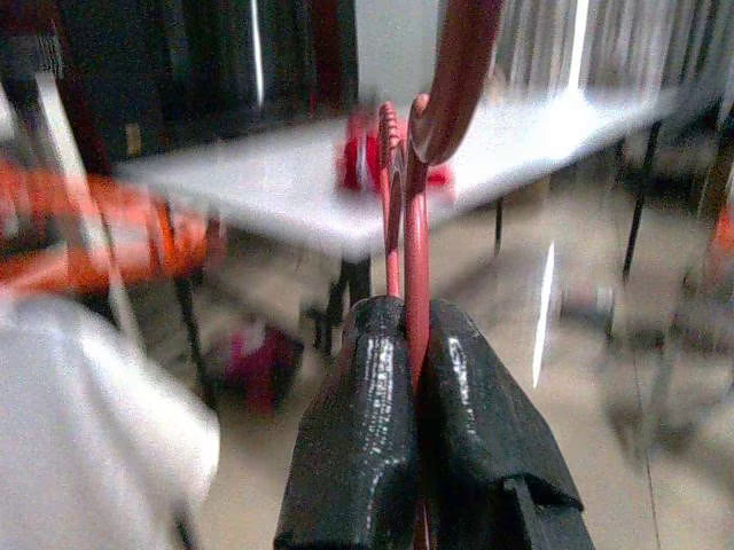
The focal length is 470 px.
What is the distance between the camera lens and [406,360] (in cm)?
7.2

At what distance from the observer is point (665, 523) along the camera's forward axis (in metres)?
0.852

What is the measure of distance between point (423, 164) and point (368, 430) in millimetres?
44

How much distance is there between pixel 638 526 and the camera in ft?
2.775

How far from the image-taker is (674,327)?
2.812 ft

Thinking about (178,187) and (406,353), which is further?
(178,187)

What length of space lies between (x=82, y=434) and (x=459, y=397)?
398 millimetres

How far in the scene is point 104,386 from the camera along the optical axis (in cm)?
36.4

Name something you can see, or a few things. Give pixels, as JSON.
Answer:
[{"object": "thin red hanger", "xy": [415, 229]}]

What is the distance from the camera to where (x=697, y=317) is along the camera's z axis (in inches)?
32.55

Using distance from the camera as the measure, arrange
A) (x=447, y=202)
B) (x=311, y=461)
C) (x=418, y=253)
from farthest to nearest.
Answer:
(x=447, y=202) > (x=418, y=253) > (x=311, y=461)

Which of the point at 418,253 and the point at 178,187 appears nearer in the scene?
the point at 418,253

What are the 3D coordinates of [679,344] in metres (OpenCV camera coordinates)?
(0.583, 0.129, 0.869)

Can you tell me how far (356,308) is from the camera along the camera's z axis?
0.085 metres

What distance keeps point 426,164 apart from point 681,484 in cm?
111.8

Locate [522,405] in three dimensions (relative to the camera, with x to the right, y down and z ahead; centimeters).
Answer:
(2.2, 1.8, 6.5)

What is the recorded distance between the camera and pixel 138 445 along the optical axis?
1.254 feet

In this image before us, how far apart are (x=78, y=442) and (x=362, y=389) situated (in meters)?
0.394
